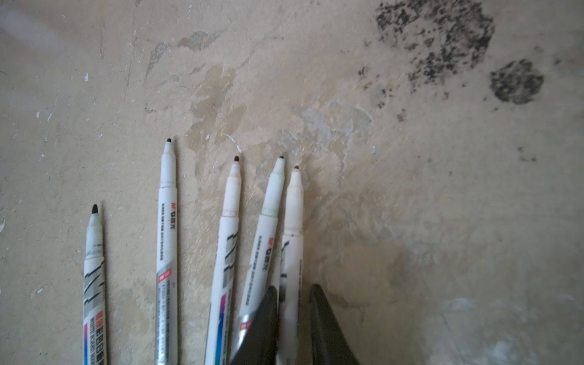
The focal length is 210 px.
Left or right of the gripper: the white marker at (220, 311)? left
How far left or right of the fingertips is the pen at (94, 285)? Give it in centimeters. left by 13 cm
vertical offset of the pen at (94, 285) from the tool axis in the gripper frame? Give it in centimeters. down by 3 cm
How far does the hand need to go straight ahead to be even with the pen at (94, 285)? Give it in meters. 0.03 m
